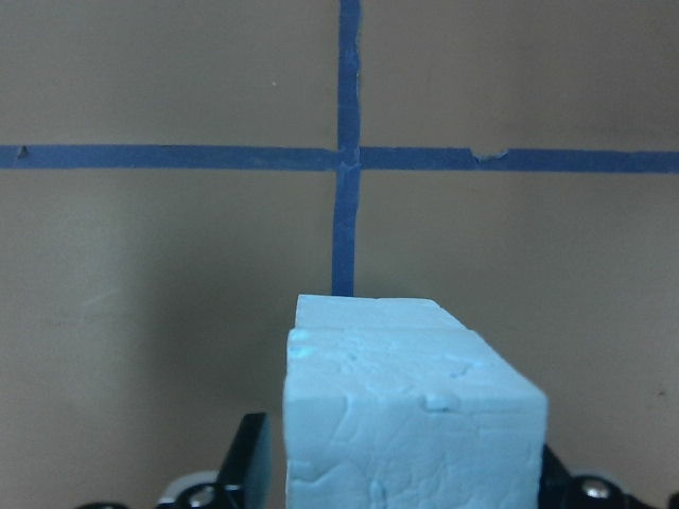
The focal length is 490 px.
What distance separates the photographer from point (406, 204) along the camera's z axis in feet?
0.720

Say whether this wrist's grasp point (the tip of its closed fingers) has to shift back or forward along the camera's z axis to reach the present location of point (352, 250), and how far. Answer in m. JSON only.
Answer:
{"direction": "forward", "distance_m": 0.061}

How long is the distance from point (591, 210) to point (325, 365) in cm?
15.4

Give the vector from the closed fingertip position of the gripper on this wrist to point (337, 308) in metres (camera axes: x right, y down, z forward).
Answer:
(-0.014, -0.036, 0.040)

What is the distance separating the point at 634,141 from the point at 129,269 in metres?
0.232

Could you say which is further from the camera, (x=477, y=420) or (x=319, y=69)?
(x=319, y=69)

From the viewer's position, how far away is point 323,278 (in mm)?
222

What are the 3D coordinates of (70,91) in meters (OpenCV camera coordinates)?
(-0.115, -0.070, 0.209)

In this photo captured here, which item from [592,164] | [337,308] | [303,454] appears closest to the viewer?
[303,454]

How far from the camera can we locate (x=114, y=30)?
206 mm

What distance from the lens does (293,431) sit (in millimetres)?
119

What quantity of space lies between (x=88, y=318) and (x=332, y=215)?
0.119 meters

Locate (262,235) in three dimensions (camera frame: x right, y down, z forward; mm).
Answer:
(-35, -9, 219)

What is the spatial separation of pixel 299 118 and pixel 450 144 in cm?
6.7

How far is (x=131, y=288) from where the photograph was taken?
0.720 feet

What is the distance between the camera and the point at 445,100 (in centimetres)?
21.5

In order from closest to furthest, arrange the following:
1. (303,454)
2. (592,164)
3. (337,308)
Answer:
(303,454), (337,308), (592,164)

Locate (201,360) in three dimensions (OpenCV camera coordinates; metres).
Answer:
(-0.064, 0.047, 0.224)

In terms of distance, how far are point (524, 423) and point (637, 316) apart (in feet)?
0.456

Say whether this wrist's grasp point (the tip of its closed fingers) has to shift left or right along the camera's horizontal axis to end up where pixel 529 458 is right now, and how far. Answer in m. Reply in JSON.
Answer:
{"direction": "right", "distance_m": 0.036}

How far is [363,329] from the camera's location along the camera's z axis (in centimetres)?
17.4

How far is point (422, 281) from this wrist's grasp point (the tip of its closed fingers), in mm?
82

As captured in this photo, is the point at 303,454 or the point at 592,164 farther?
the point at 592,164

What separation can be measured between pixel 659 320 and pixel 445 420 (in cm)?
16.4

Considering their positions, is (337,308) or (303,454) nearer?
(303,454)

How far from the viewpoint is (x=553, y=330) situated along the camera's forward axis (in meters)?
0.229

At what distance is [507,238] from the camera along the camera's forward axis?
223 mm
